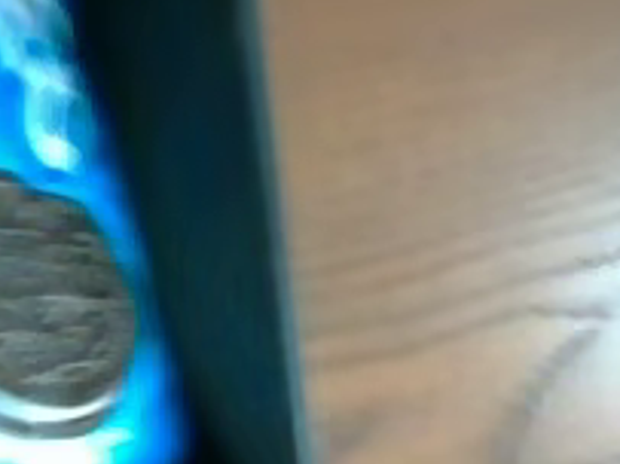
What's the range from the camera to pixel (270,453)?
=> Pixel (270,453) sits about 15.7 cm away.
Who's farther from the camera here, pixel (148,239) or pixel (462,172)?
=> Probably pixel (462,172).
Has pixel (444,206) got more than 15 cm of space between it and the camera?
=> yes
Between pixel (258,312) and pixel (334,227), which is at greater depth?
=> Pixel (334,227) lies farther out.
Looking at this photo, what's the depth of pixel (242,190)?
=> Pixel (242,190) sits about 14.4 cm away.
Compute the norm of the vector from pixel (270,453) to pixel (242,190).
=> 4.3 cm or so.
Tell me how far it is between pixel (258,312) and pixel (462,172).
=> Around 13.5 cm.
